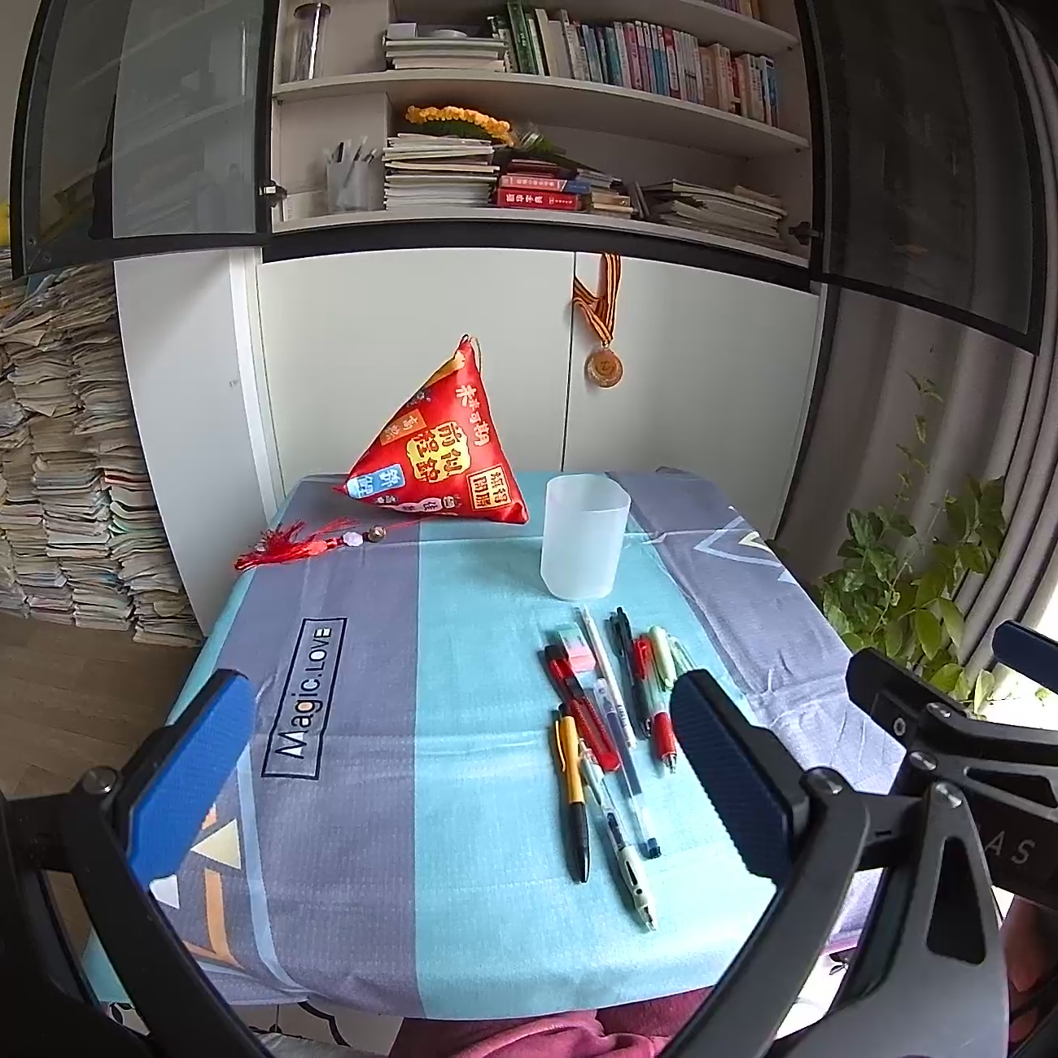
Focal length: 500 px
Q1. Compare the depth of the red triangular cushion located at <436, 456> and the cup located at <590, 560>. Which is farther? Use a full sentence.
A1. Of the pair the red triangular cushion located at <436, 456> and the cup located at <590, 560>, the one farther out is the red triangular cushion.

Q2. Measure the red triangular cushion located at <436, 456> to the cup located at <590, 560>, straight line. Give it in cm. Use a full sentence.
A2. The cup located at <590, 560> lies at a distance from the red triangular cushion located at <436, 456> of about 18.9 cm.

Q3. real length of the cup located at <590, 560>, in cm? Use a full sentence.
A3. A ruler laid along the cup located at <590, 560> would read about 11.5 cm.

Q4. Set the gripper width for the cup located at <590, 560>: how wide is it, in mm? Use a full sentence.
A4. To grasp the cup located at <590, 560>, the gripper must open about 70 mm.

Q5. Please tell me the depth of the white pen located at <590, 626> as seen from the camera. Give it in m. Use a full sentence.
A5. The white pen located at <590, 626> sits 0.407 m from the camera.

